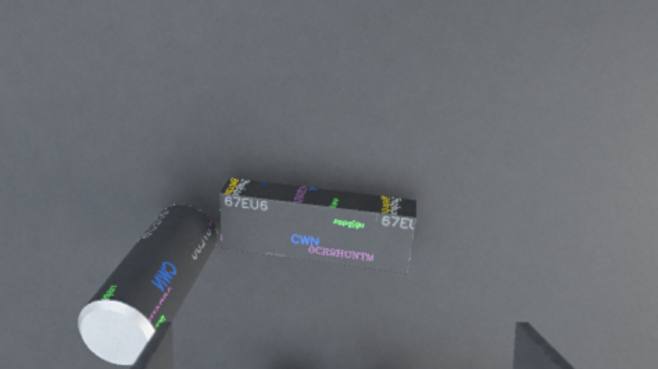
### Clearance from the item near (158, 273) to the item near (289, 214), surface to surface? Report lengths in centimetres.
Roughly 1.1 cm

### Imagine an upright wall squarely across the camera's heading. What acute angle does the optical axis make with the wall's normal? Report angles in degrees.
Roughly 62 degrees

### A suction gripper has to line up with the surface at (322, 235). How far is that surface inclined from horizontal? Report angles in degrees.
Roughly 0 degrees

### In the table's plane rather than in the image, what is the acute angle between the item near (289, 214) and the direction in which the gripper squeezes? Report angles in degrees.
Roughly 2 degrees

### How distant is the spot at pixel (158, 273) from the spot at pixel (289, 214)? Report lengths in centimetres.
Roughly 10.2 cm

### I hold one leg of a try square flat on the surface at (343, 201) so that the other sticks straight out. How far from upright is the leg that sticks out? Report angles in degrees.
Roughly 89 degrees

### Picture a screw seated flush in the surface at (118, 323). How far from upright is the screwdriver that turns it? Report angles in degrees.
Roughly 0 degrees

